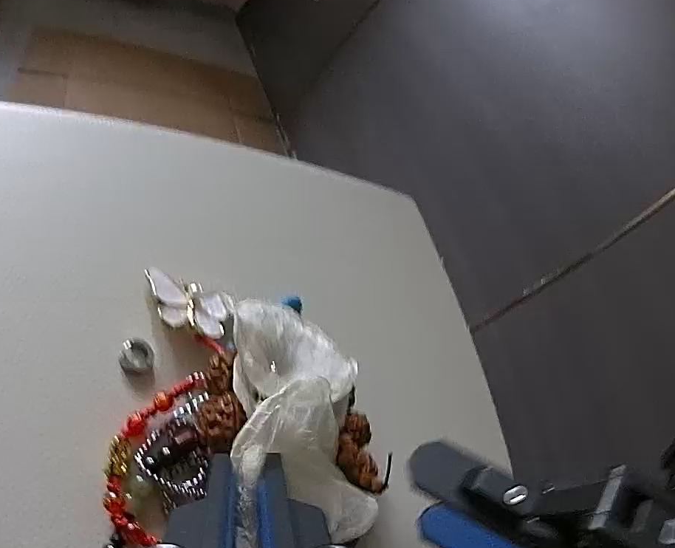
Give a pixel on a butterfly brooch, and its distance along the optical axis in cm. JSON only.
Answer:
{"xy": [188, 301], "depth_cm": 17.7}

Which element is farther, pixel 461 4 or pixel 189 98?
pixel 189 98

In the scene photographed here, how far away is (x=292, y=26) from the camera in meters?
1.170

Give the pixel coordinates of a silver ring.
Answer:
[136,357]

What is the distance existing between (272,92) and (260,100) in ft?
0.138

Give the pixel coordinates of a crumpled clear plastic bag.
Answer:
(292, 382)

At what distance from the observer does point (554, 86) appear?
60.3 centimetres

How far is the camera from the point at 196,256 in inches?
7.77

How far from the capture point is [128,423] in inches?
5.33

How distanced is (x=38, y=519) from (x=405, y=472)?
0.163m

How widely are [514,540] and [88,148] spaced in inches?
9.37

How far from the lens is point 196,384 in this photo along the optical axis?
0.155 metres

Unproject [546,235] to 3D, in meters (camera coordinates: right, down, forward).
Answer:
(0.302, -0.063, 0.606)

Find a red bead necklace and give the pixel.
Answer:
[136,427]

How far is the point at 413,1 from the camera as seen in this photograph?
0.831 meters

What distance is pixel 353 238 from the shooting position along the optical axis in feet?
0.912

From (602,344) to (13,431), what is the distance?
61.3 centimetres

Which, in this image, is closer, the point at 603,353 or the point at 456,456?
the point at 456,456

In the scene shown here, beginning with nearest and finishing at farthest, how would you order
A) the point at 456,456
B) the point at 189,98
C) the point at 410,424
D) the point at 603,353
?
the point at 456,456, the point at 410,424, the point at 603,353, the point at 189,98

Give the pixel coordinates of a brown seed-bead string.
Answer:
(221,408)

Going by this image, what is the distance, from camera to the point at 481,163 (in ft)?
2.297

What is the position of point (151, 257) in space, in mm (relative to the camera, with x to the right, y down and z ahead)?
(-78, -9, 182)
